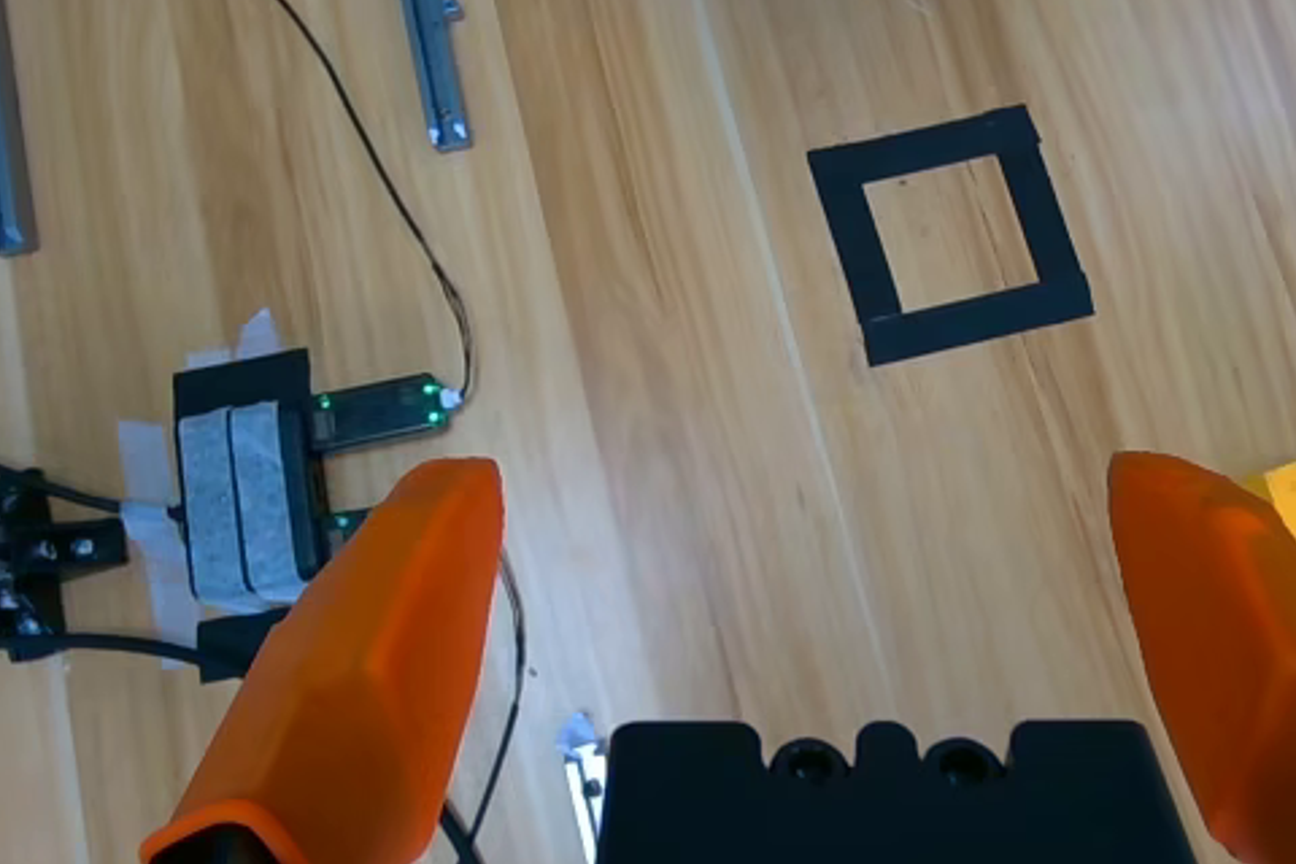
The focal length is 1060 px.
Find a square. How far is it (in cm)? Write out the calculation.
Pixel: (895, 336)
Edges: (842, 261), (1056, 207)
Size in pixels = sqrt((1056 - 842)^2 + (261 - 207)^2) = 221 px
Actual size: about 9.9 cm
Depth = focal length * actual size / size in pixels = 1060 * 9.9 / 221 = 47.5 cm
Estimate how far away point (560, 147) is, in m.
0.464
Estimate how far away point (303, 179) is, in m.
0.456
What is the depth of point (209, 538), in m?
0.406
